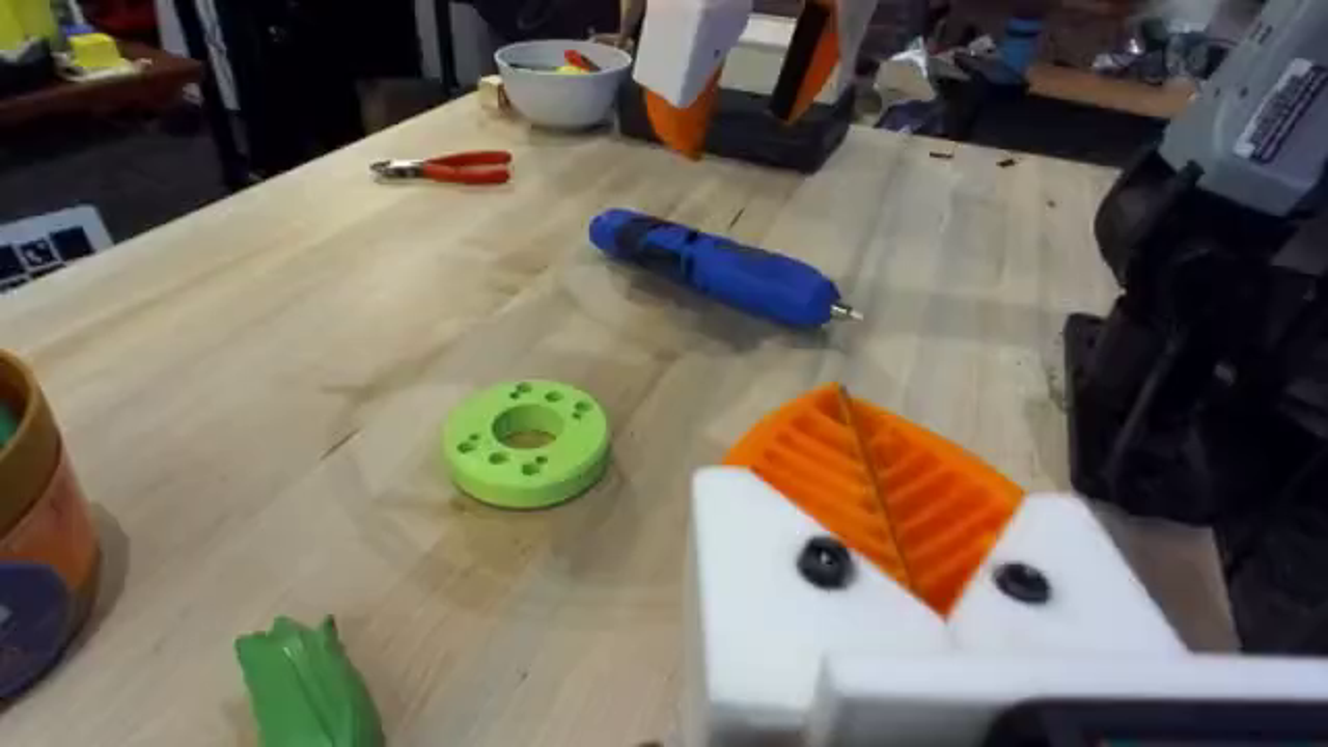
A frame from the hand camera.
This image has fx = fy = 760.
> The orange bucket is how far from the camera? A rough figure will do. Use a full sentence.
Along the camera's viewing axis, the orange bucket is 278 millimeters out.
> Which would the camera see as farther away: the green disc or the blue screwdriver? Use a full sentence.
Of the two, the green disc and the blue screwdriver, the farther is the blue screwdriver.
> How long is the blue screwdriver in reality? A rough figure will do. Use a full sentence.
The longest measurement of the blue screwdriver is around 213 millimeters.
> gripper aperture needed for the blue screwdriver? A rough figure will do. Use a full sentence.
The breadth of the blue screwdriver is about 46 millimeters.
